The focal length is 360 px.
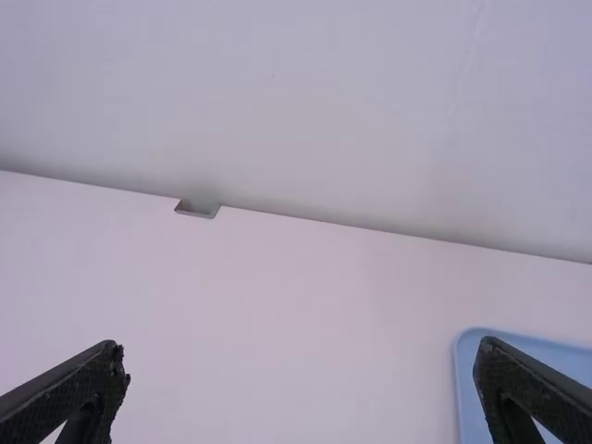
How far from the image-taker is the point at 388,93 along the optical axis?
0.404 metres

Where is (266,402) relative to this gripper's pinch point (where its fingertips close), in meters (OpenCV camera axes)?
(-0.029, 0.133, 0.248)

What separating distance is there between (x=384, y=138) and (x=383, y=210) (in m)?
0.114

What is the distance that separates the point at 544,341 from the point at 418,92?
298 millimetres

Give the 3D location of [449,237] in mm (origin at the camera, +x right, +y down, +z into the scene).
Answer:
(219, 16, 523)

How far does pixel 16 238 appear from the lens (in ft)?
1.614

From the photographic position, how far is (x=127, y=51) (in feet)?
1.441

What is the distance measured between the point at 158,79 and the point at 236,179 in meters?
0.167

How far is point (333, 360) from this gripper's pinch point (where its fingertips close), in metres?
0.300

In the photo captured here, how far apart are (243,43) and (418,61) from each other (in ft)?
0.624

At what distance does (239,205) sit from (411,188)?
0.853 ft

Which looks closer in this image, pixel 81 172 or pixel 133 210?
pixel 133 210

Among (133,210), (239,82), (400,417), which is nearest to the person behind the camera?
(400,417)

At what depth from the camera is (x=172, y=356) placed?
0.374 meters

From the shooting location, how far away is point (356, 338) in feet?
1.288

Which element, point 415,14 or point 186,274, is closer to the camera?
point 415,14

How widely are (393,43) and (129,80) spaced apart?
0.329 metres

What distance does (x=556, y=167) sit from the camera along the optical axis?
41.8 cm

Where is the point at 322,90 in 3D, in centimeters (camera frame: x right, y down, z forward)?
(2.9, -15.7, 41.8)

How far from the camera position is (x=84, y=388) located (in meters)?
0.078

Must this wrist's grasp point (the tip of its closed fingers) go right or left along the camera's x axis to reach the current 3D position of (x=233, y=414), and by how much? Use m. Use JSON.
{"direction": "left", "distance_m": 0.060}

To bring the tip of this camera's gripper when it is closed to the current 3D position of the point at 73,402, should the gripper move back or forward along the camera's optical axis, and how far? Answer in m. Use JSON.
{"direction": "back", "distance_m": 0.020}

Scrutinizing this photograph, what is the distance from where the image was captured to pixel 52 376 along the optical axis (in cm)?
7.1

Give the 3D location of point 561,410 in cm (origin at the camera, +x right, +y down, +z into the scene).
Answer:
(4.7, 3.3, 6.4)

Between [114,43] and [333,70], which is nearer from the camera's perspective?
[333,70]

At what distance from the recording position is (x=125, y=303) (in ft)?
1.378

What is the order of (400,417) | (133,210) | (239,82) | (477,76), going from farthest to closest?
(133,210) > (239,82) > (477,76) > (400,417)
